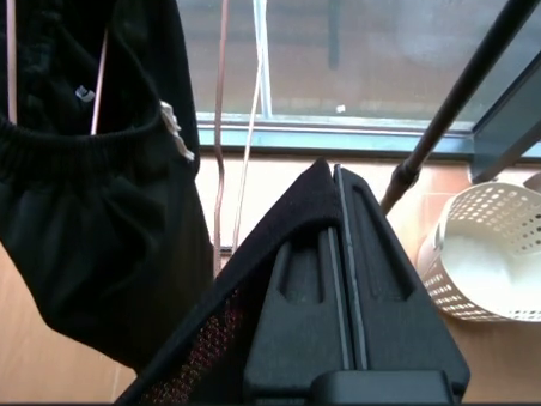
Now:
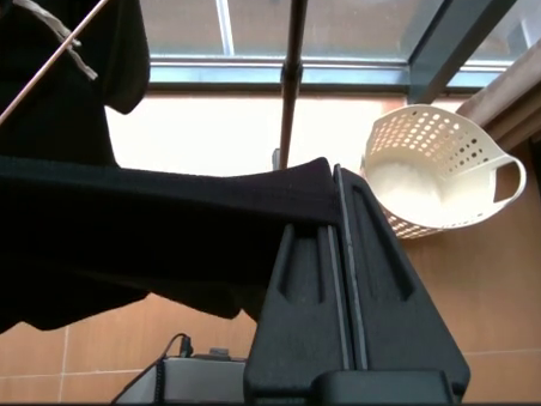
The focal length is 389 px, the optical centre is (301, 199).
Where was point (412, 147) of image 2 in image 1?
[479, 221]
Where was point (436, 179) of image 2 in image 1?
[505, 255]
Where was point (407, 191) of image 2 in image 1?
[473, 267]
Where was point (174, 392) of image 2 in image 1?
out of view
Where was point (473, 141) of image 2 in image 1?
out of view
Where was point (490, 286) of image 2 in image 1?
out of view
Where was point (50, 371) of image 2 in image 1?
out of view
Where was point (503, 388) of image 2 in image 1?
out of view
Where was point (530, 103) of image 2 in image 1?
out of view
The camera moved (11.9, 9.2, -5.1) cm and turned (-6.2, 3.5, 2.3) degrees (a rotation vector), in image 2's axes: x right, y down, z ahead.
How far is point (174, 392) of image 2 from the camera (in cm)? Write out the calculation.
In image 1: out of view, so can't triangulate
Estimated depth ≈ 92.7 cm
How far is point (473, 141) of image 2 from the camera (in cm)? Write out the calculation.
In image 1: out of view, so can't triangulate
Estimated depth ≈ 115.2 cm
